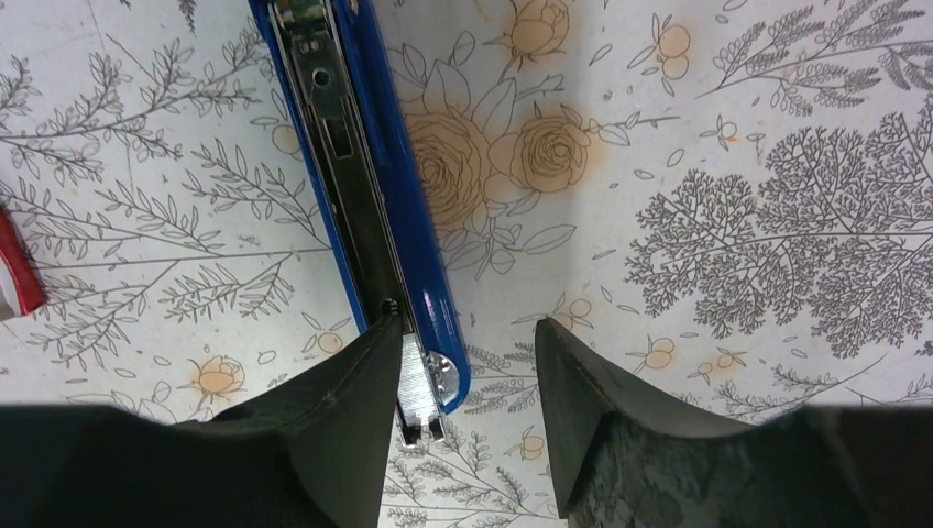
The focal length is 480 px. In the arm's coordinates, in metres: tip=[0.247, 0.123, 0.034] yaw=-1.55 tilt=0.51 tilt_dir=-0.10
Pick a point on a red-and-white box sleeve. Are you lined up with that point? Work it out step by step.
Red-and-white box sleeve: at (21, 290)
Where the gripper would land: (463, 287)
Offset right in the image ≈ -0.150 m
Offset up in the image ≈ 0.007 m
Image right, in the arm's axes = (cos(yaw), sin(yaw)) = (cos(-1.55), sin(-1.55)) = (0.021, -1.000)
Image up, in the arm's axes = (-sin(yaw), cos(yaw)) = (1.000, 0.021)
Move = offset right × image right + offset up × image up = -0.150 × (0.021, -1.000) + 0.007 × (1.000, 0.021) = (0.004, 0.150) m
Goal = tip + move = (0.247, 0.123) + (0.004, 0.150) = (0.251, 0.273) m
Distance to move = √(0.004² + 0.150²) = 0.150 m
Lined up (within 0.02 m)? 0.150 ≥ 0.02, so no
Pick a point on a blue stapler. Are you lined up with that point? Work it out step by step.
Blue stapler: at (321, 37)
Where the gripper would land: (463, 287)
Offset right in the image ≈ -0.036 m
Offset up in the image ≈ 0.083 m
Image right, in the arm's axes = (cos(yaw), sin(yaw)) = (cos(-1.55), sin(-1.55)) = (0.021, -1.000)
Image up, in the arm's axes = (-sin(yaw), cos(yaw)) = (1.000, 0.021)
Move = offset right × image right + offset up × image up = -0.036 × (0.021, -1.000) + 0.083 × (1.000, 0.021) = (0.082, 0.038) m
Goal = tip + move = (0.247, 0.123) + (0.082, 0.038) = (0.329, 0.161) m
Distance to move = √(0.082² + 0.038²) = 0.090 m
Lined up (within 0.02 m)? 0.090 ≥ 0.02, so no
